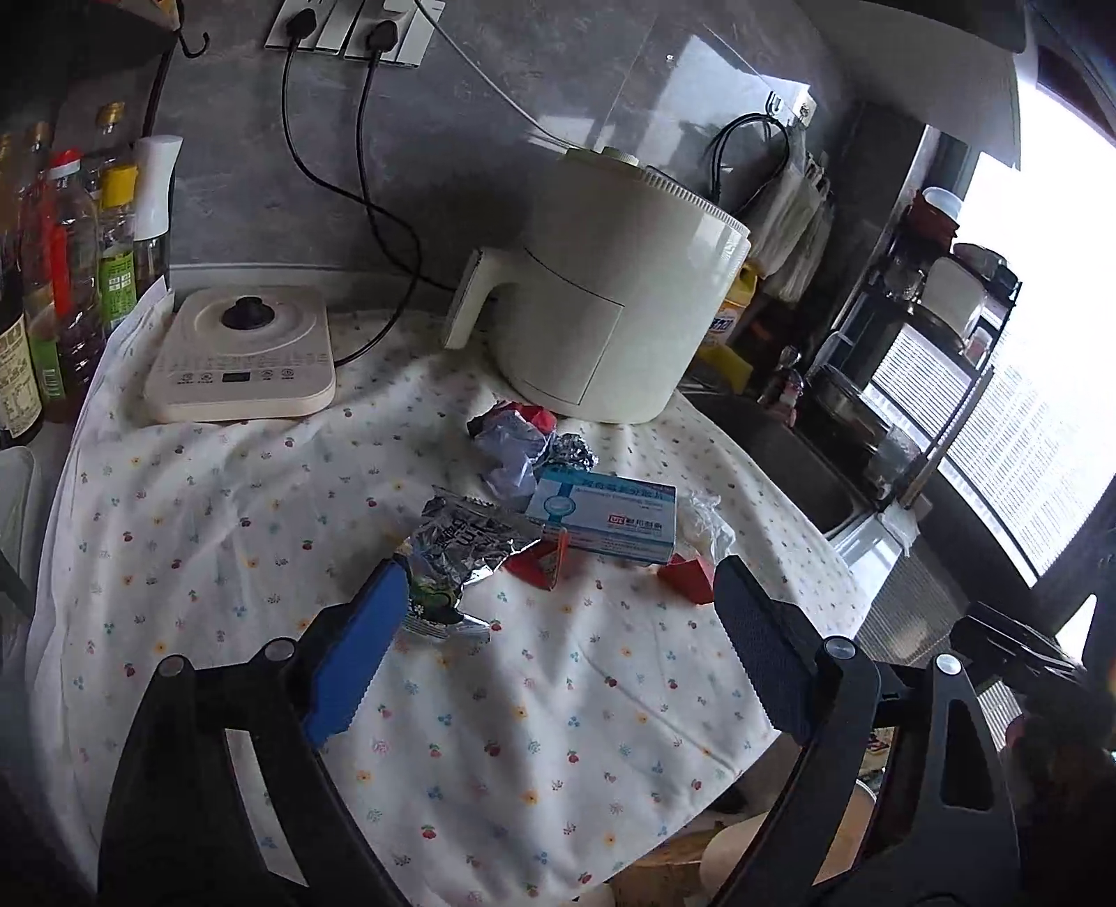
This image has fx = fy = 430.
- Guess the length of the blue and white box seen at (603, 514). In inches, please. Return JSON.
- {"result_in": 4.0}
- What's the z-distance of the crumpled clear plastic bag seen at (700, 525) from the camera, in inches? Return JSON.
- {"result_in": 13.4}
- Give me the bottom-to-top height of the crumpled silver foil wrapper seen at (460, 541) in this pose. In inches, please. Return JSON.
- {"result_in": 1.5}
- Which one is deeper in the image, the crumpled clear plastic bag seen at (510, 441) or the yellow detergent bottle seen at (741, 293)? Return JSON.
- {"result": "yellow detergent bottle"}
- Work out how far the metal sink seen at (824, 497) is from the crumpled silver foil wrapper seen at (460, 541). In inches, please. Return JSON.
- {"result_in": 26.9}
